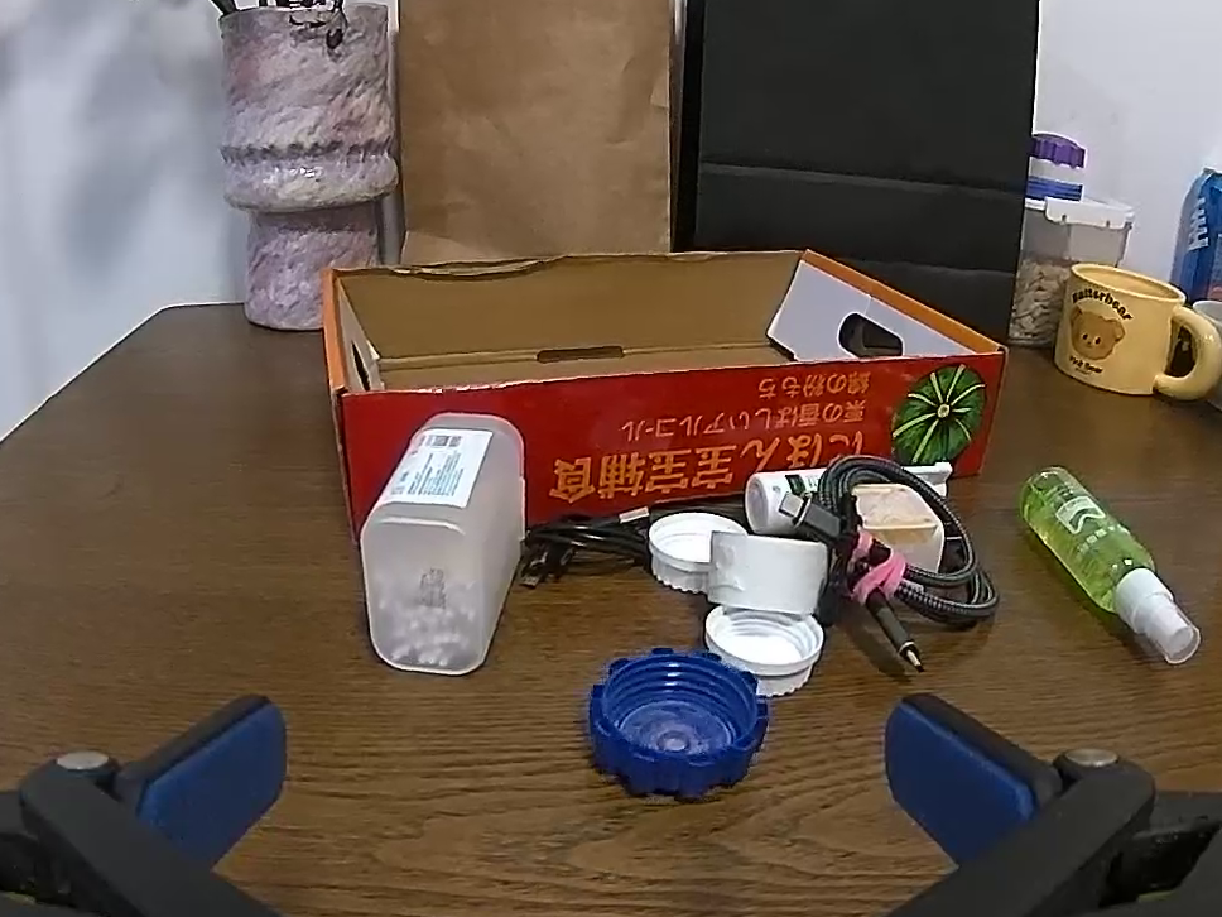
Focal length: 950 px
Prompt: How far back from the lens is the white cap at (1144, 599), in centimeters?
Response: 33.0 cm

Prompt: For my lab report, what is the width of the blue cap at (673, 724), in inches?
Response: 2.1 in

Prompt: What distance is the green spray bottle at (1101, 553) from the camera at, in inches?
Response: 14.1 in

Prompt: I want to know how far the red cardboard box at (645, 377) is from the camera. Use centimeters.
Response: 39.6 cm

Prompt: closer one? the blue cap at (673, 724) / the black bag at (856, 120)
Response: the blue cap

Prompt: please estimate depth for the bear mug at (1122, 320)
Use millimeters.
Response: 600 mm

